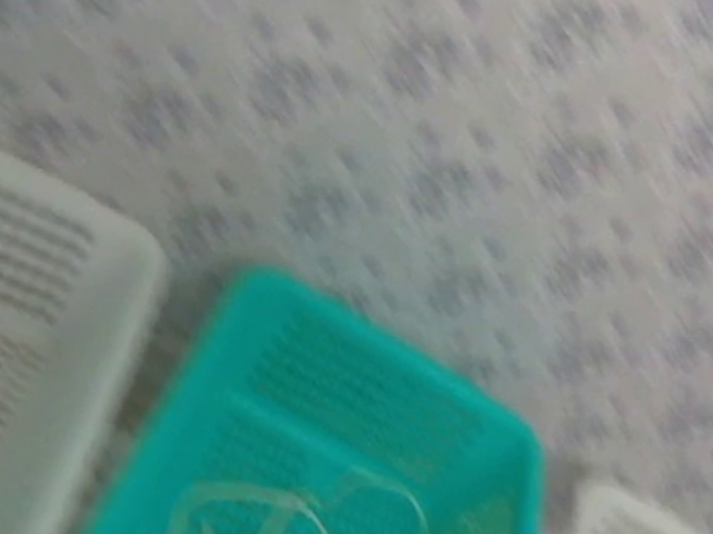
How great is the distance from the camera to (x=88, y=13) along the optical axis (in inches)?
19.43

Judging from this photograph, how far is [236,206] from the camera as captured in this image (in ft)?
1.841

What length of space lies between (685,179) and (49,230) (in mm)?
405

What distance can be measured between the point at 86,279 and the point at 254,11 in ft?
0.666

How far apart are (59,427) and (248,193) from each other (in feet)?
0.635

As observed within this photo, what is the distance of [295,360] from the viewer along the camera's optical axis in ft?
1.974

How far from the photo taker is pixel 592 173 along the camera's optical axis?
499 millimetres

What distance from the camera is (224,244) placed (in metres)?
0.583

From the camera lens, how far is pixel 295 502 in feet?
1.904

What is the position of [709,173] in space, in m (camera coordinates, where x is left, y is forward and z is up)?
(-0.224, 0.485, 0.060)

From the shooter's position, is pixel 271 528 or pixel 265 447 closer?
pixel 271 528

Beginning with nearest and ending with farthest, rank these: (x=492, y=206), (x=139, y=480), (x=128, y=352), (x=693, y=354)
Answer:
1. (x=139, y=480)
2. (x=128, y=352)
3. (x=492, y=206)
4. (x=693, y=354)

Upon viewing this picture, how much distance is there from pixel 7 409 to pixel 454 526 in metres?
0.318

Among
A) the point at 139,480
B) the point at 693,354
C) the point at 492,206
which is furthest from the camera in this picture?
the point at 693,354

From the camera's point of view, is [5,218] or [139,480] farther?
[5,218]

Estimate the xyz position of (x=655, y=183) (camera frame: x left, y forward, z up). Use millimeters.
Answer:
(-192, 496, 54)

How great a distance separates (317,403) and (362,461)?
0.061 metres

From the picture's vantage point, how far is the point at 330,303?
23.06 inches

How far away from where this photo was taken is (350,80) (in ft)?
1.608

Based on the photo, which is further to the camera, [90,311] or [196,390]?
[90,311]

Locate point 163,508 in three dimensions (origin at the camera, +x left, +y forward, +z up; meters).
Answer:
(0.123, 0.526, -0.156)

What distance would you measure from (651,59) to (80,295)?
0.386m

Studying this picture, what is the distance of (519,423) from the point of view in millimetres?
602
